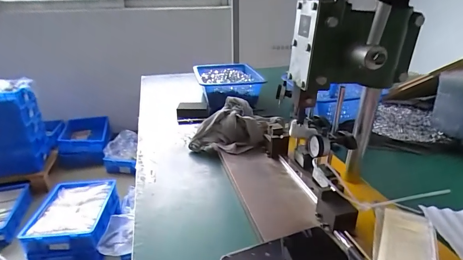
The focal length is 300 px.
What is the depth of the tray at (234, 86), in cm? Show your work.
Edges: (197, 81), (266, 81)
Physical size ≈ 26.7 cm
Size in pixels = 266 - 197 = 69 px
Depth = focal length × physical size / size in pixels = 300 × 26.7 / 69 = 116.1 cm
